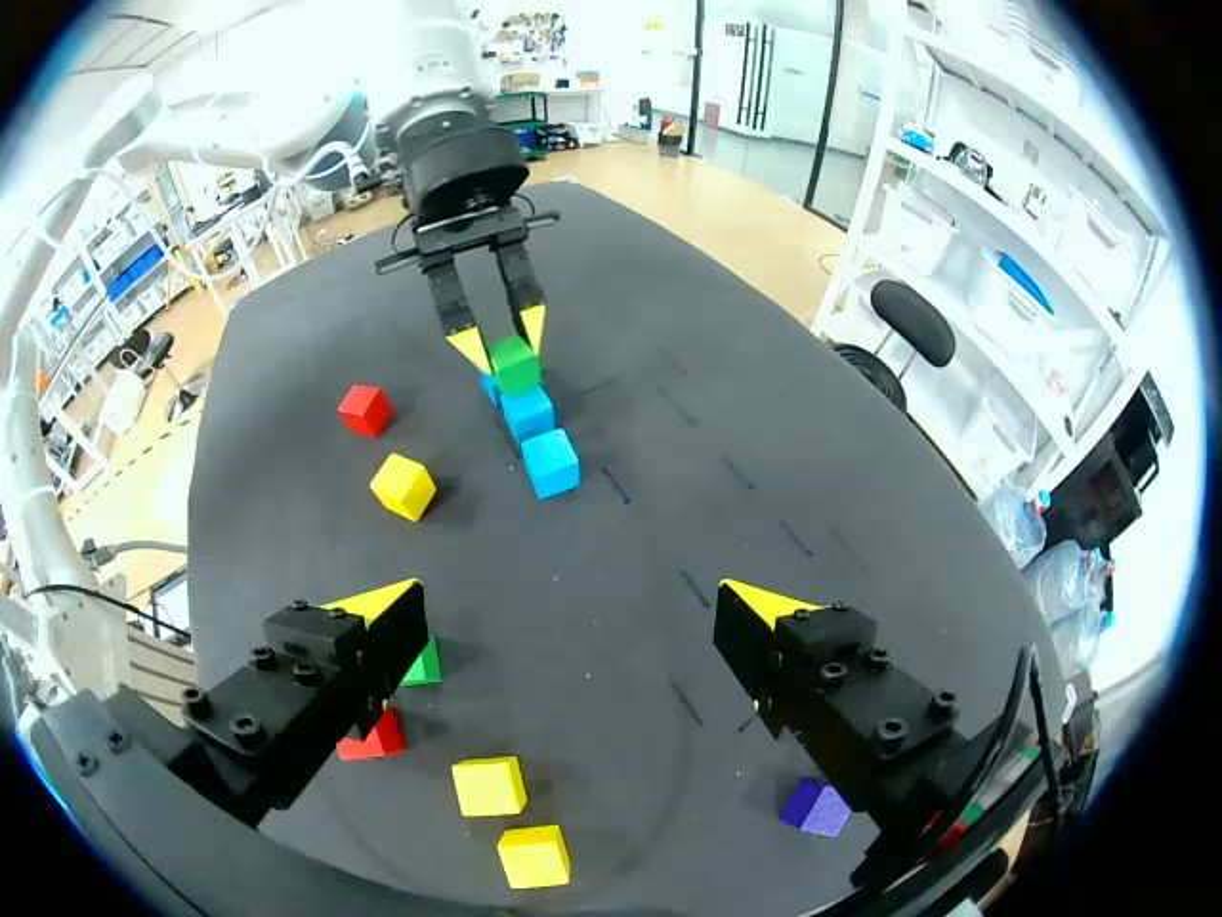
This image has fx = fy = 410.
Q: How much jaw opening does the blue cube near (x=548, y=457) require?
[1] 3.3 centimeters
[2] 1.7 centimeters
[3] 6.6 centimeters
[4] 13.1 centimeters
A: [1]
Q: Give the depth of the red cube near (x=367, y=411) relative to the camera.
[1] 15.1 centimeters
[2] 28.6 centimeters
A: [2]
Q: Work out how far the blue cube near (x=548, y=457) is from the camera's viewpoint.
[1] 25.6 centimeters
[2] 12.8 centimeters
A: [1]
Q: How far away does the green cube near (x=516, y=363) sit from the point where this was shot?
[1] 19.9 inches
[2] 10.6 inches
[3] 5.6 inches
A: [2]
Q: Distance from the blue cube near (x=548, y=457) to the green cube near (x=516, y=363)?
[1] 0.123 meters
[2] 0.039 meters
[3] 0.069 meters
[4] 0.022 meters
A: [3]
